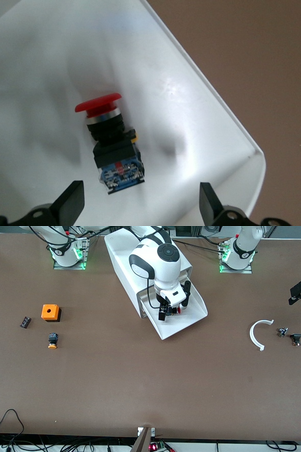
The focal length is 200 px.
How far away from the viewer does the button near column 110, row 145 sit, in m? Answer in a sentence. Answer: It's about 0.161 m away.
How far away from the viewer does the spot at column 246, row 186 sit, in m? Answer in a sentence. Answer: It's about 0.179 m away.
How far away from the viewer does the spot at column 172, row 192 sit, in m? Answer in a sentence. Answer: It's about 0.205 m away.
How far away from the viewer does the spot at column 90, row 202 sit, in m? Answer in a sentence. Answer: It's about 0.198 m away.
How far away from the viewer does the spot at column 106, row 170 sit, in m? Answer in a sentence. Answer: It's about 0.162 m away.
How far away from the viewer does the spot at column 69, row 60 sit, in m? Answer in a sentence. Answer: It's about 0.182 m away.
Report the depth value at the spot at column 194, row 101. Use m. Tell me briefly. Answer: 0.194 m.
